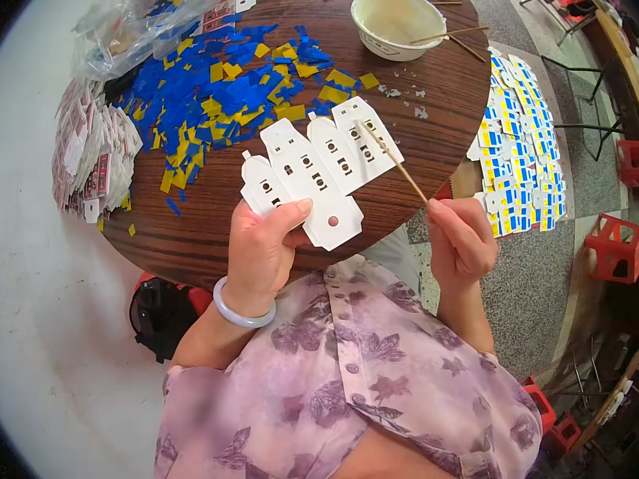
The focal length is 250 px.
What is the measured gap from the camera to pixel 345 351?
24.1 cm

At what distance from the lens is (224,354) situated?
256 mm

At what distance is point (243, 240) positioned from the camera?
0.211 metres

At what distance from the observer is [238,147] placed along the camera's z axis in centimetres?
29.5

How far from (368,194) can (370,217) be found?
0.028 meters

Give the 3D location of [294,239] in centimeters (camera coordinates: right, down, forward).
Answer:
(-2.8, 0.0, 27.2)

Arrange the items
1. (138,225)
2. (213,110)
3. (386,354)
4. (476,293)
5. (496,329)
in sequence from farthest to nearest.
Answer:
(496,329), (138,225), (213,110), (476,293), (386,354)

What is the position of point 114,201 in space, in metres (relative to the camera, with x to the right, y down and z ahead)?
(-0.341, -0.060, 0.299)

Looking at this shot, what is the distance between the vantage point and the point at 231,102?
28.6 centimetres

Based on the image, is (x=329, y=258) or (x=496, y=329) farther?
(x=496, y=329)

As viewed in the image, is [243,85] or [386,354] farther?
[243,85]

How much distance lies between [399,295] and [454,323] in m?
0.120

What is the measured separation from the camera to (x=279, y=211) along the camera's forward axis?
21.0 cm

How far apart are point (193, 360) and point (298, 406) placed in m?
0.168

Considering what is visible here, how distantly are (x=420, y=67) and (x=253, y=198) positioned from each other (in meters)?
0.283

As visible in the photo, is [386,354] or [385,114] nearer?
[386,354]

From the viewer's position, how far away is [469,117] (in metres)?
0.260

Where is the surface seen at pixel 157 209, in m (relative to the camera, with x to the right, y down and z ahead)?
(-0.254, -0.046, 0.322)

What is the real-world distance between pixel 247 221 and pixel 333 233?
0.083 metres

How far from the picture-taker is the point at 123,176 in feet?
0.940

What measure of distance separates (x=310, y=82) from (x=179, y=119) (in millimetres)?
202

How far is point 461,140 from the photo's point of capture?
0.876 ft

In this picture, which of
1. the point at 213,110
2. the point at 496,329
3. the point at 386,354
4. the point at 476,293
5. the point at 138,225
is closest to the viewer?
the point at 386,354
